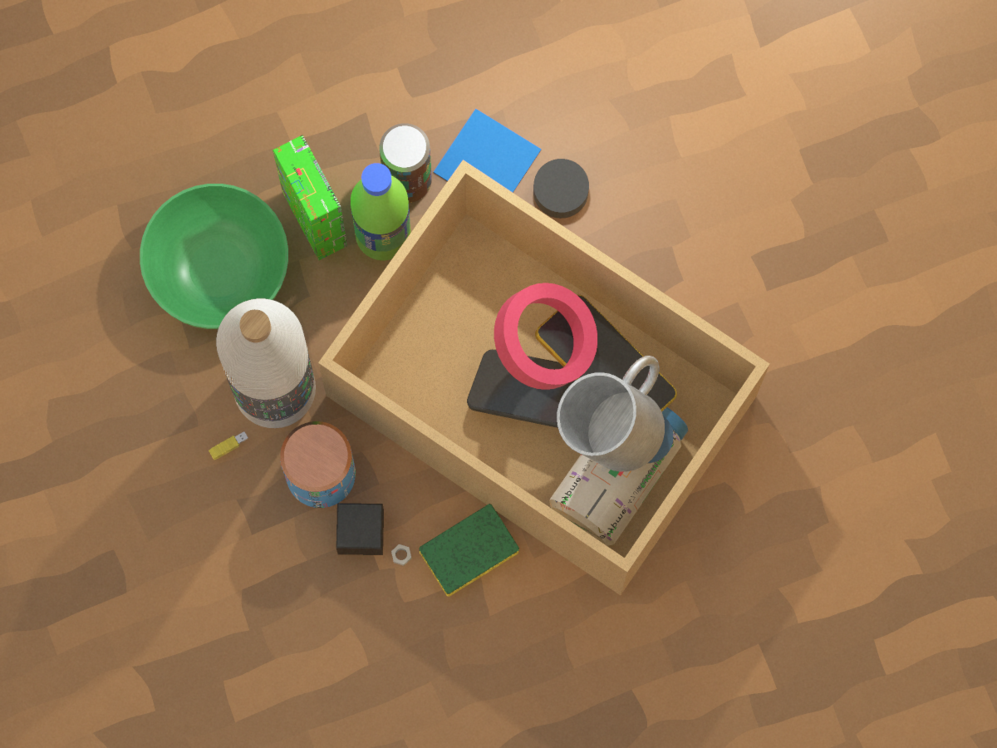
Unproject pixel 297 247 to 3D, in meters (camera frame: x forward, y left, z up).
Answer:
(3.556, 0.217, 0.137)

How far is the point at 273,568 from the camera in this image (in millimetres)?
3484

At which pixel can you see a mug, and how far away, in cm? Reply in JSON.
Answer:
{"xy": [613, 418], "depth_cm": 339.3}

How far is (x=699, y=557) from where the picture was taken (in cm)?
348.9

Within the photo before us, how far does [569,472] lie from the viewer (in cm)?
345.0

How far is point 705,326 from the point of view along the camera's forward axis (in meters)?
3.366

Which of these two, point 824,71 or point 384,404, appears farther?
point 824,71

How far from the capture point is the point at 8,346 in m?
3.532

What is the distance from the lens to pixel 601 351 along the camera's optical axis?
3.436 metres

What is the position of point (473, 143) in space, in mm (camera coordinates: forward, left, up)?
(3577, 28, 250)

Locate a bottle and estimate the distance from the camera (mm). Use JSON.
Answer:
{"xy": [380, 213], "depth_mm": 3394}

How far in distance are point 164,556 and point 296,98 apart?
52.1 centimetres

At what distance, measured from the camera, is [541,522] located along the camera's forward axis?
3374 mm

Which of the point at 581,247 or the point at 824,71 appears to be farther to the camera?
the point at 824,71

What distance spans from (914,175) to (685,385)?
0.343 m

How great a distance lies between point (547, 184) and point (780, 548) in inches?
18.26

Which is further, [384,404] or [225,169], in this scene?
[225,169]

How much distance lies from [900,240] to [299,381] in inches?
26.93

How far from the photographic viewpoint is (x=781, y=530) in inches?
137.61
